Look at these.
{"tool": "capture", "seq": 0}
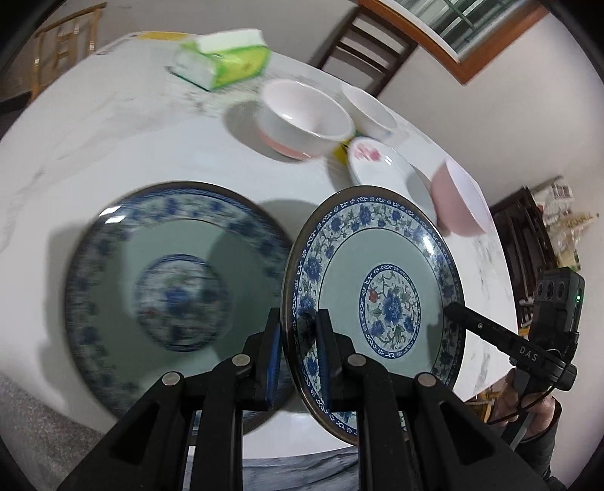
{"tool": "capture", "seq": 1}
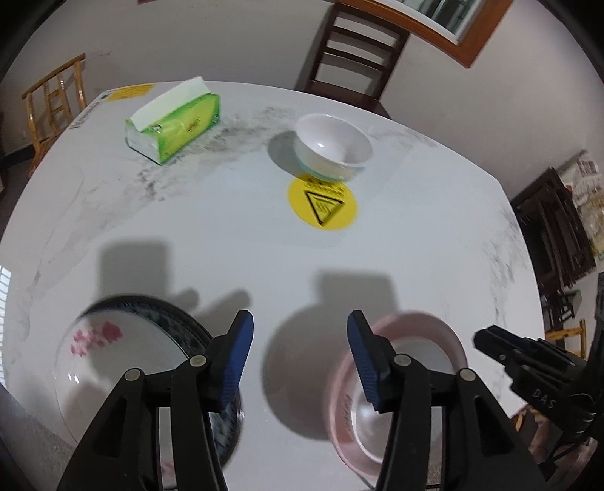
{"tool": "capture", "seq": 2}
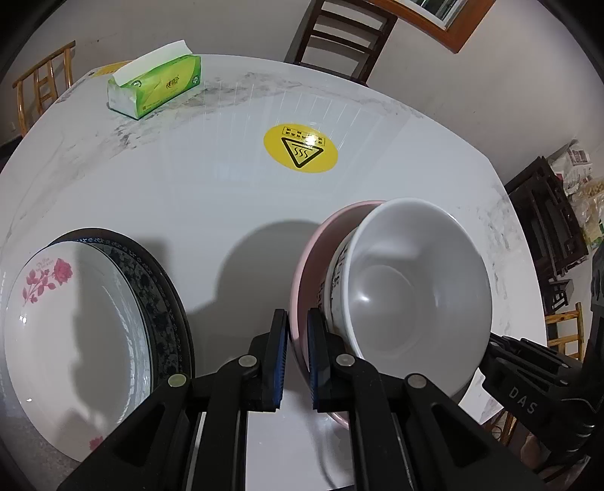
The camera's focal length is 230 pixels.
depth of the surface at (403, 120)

~39.5 cm

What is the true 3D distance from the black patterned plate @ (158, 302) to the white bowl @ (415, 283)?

~18.7 cm

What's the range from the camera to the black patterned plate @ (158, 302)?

~13.6 cm

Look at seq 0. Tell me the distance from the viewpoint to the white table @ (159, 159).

~18.7 cm

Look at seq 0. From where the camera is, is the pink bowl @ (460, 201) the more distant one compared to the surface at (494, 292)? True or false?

False

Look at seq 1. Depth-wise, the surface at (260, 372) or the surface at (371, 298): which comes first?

The surface at (260, 372)

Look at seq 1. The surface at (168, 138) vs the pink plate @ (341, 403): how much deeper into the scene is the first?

~10.4 cm

